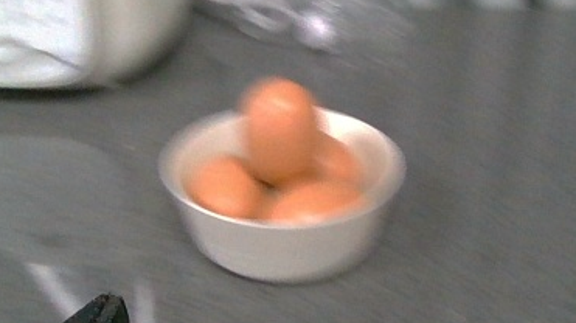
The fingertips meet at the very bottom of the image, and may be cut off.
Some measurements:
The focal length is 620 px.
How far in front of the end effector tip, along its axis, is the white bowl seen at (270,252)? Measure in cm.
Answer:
Still 15.6 cm.
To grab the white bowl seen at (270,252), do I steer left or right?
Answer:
Hmm, left.
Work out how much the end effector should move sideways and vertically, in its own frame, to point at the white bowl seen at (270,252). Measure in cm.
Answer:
It's 3.1 cm to the left and 10.7 cm down in the gripper's frame.
